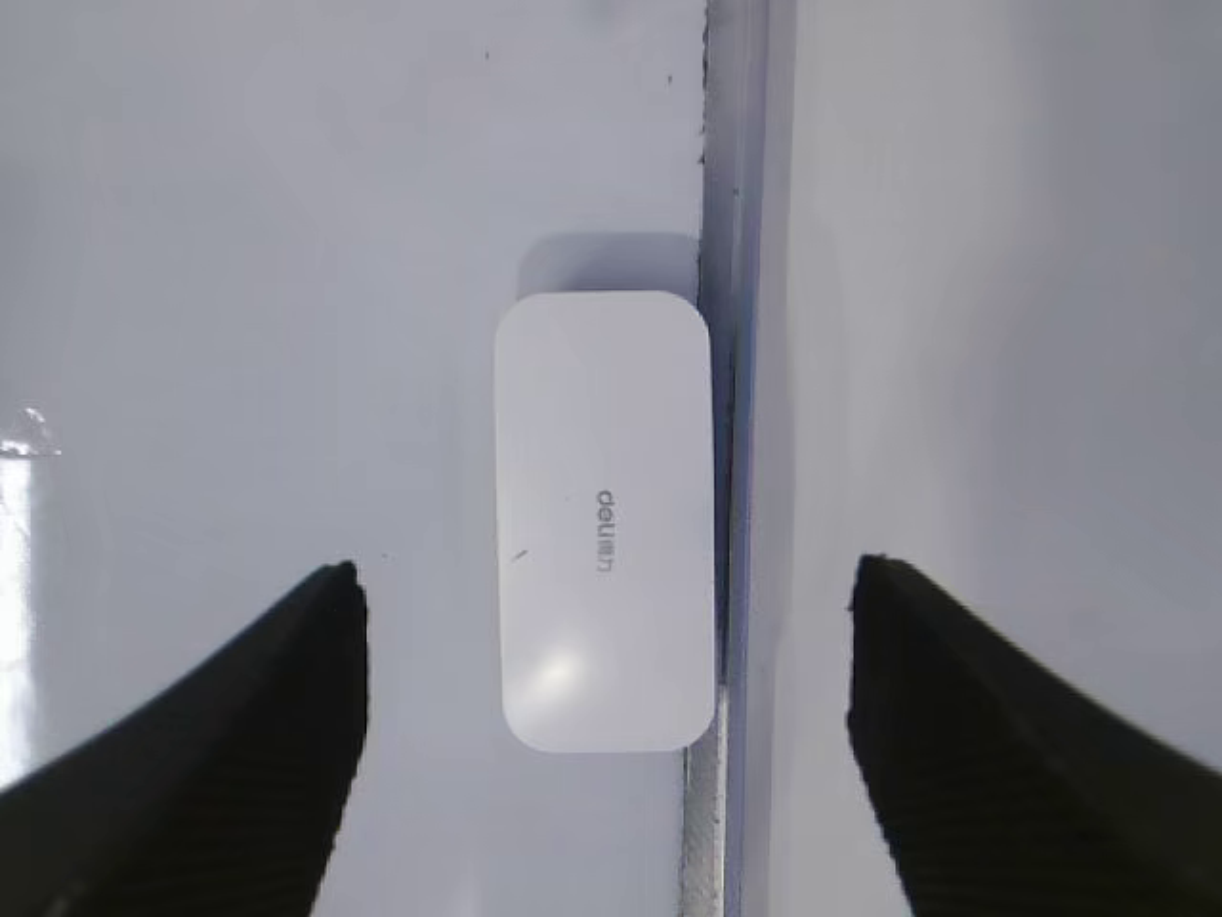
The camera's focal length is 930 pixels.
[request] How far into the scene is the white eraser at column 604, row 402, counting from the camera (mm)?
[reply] ~267 mm
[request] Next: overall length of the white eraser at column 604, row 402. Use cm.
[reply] ~13.3 cm
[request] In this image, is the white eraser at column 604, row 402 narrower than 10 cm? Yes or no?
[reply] yes
